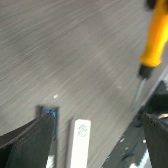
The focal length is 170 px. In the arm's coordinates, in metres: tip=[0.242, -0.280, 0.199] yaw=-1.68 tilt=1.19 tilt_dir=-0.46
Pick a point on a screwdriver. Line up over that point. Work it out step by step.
Screwdriver: at (157, 34)
Spot straight below the gripper: (28, 121)
Offset right in the image ≈ 0.018 m
Offset up in the image ≈ 0.063 m
Image right, in the arm's axes = (cos(yaw), sin(yaw)) = (cos(-1.68), sin(-1.68)) = (-0.109, -0.994)
Image up, in the arm's axes = (-sin(yaw), cos(yaw)) = (0.994, -0.109)
Move = offset right * image right + offset up * image up = 0.018 * (-0.109, -0.994) + 0.063 * (0.994, -0.109) = (0.061, -0.025) m
New position = tip + move = (0.242, -0.280) + (0.061, -0.025) = (0.303, -0.305) m
Distance to move = sqrt(0.061^2 + (-0.025)^2) = 0.066 m
Lined up to begin with (within 0.02 m)? 0.066 >= 0.02, so no
